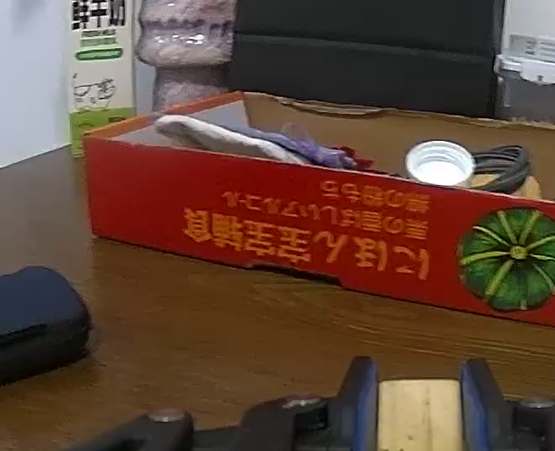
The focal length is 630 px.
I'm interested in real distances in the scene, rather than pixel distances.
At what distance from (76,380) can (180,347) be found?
0.182ft

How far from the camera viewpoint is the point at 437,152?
0.39 meters

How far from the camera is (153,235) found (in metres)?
0.41

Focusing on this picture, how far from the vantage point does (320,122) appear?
572mm

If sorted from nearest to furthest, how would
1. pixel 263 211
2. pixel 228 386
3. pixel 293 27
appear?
pixel 228 386 → pixel 263 211 → pixel 293 27

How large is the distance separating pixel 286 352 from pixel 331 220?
0.275 feet

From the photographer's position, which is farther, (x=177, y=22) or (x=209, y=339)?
(x=177, y=22)

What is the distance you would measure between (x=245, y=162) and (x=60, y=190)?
0.843 feet

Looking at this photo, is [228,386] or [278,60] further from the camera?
[278,60]

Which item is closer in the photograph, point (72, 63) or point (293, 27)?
point (293, 27)

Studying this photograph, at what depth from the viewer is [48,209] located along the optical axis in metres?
0.49

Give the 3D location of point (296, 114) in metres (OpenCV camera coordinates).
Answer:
(0.016, -0.103, 0.580)

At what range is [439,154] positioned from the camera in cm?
38.3

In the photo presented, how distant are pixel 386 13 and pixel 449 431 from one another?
485 millimetres

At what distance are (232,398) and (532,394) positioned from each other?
0.436 feet

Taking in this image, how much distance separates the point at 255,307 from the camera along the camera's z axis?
341 millimetres

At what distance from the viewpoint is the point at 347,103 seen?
0.57 metres

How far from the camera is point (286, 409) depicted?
0.325 ft

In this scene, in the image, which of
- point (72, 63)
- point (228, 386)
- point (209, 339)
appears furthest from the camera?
point (72, 63)

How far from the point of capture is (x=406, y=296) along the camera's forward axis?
1.121ft

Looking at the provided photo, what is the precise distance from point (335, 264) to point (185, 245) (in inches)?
4.03

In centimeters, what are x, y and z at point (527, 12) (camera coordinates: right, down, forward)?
(24.7, -22.0, 57.7)

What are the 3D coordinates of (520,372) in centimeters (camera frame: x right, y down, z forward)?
(11.3, 7.0, 27.4)
